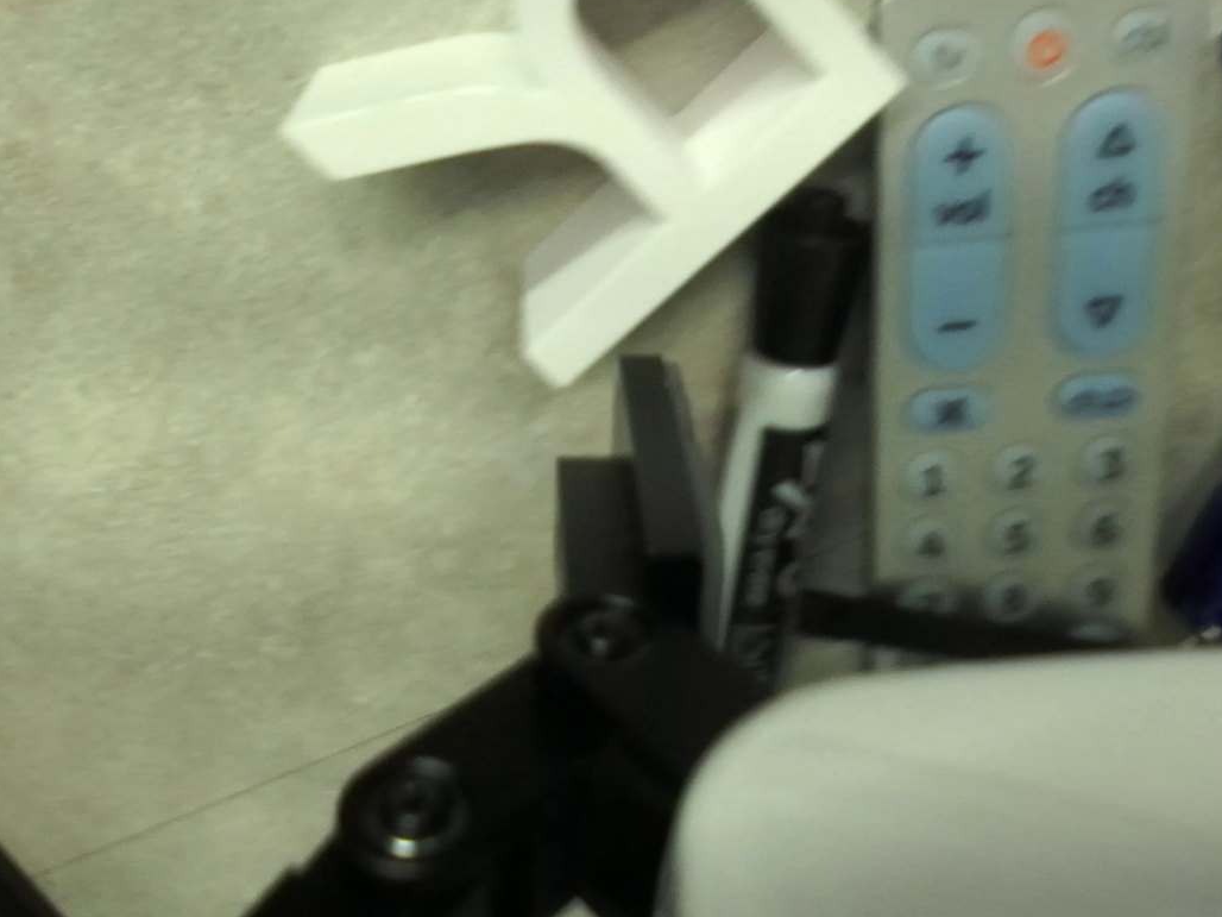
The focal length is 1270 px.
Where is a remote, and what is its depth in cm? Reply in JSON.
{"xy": [1014, 281], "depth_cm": 19.9}
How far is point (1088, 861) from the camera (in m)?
0.07
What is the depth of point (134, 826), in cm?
27.5
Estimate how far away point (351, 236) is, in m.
0.22
